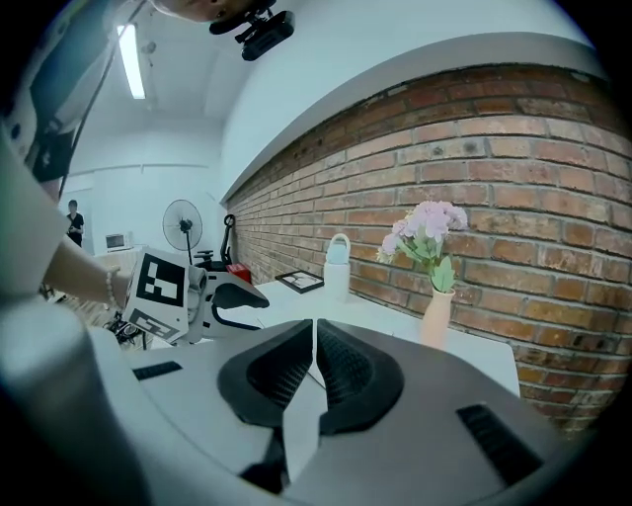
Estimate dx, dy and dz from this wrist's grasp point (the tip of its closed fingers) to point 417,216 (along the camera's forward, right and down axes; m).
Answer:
(0.131, 0.189, -0.108)

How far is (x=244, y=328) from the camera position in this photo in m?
0.187

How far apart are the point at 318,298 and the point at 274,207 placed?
0.709m

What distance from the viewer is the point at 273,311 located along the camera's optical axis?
16.25 inches

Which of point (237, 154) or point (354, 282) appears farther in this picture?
point (237, 154)

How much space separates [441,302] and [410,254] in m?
0.117

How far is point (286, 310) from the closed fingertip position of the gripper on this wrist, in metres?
0.352

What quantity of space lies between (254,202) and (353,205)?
1056mm

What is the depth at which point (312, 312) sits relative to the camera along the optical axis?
412mm

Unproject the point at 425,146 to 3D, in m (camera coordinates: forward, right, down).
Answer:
(0.300, 0.290, -0.268)

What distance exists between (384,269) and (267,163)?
1075 mm

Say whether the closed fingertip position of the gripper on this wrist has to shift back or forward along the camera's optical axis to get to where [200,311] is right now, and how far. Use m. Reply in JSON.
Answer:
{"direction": "forward", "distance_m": 0.049}

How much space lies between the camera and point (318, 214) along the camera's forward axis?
2.108 feet

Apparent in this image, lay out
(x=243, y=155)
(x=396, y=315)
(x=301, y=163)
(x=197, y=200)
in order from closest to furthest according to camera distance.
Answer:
(x=396, y=315), (x=301, y=163), (x=243, y=155), (x=197, y=200)

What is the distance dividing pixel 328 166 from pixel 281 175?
0.402m

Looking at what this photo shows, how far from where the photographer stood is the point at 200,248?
230.8 cm

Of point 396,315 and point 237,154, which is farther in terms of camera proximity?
point 237,154

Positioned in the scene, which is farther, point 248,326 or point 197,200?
point 197,200

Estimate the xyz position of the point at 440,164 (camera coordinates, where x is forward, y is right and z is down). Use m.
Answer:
(0.281, 0.313, -0.208)

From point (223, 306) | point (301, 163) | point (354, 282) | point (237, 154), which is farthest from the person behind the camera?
point (237, 154)

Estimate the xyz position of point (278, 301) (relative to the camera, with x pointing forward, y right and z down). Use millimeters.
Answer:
(471, -123, 181)

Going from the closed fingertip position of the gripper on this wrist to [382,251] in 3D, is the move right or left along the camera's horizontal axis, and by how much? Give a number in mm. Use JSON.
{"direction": "right", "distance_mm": 155}

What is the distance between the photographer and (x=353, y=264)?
0.526 m

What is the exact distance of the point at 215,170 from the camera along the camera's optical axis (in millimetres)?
2334

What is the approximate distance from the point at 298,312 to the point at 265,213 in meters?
0.873

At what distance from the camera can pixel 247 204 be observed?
1.437 m

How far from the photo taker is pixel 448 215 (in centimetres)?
21.4
